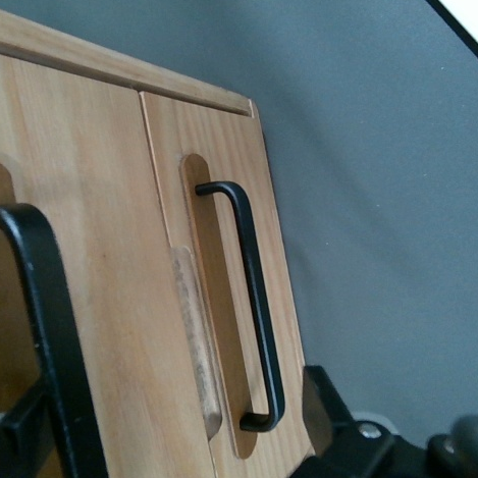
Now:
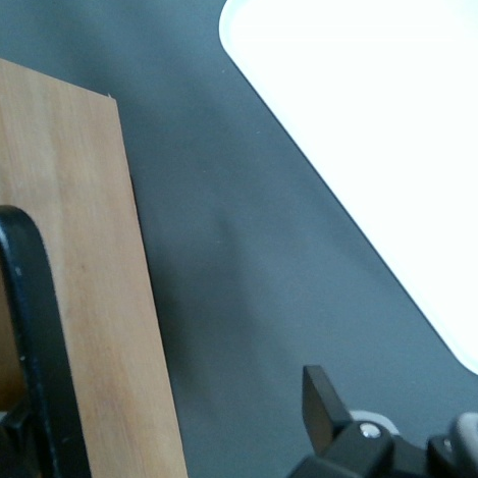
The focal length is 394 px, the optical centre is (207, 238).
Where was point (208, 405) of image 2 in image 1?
[357, 391]
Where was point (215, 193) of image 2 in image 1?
[379, 144]
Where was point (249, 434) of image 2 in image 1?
[411, 427]
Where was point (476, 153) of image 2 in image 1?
out of view
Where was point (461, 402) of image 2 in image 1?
out of view
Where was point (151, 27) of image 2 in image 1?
out of view
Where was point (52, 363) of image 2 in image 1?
on the gripper
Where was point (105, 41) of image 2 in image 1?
out of view
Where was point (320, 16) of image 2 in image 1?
out of view
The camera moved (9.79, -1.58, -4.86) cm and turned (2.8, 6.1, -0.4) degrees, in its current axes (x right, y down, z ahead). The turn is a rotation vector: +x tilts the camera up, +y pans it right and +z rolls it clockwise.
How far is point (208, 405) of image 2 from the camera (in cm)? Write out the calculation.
Match in image 1: (357, 391)
Lens distortion: small
With the camera's turn undone = (357, 391) rotated by (-2.8, -6.1, 0.4) degrees = (312, 409)
Disparity in x = 312 - 208 = 104 px
Pixels from centre = 312 - 207 = 105 px
Depth = (focal length * move right - pixels from centre * move ahead) / disparity = (394 * 9.79 - 105 * (-4.86)) / 104 = (3857.26 - (-510.3)) / 104 = 4367.56 / 104 = 42.0 cm
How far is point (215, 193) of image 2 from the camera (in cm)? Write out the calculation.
Match in image 1: (379, 144)
Lens distortion: small
With the camera's turn undone = (379, 144) rotated by (-2.8, -6.1, 0.4) degrees = (330, 168)
Disparity in x = 330 - 215 = 115 px
Pixels from centre = 330 - 207 = 123 px
Depth = (focal length * move right - pixels from centre * move ahead) / disparity = (394 * 9.79 - 123 * (-4.86)) / 115 = (3857.26 - (-597.78)) / 115 = 4455.04 / 115 = 38.7 cm
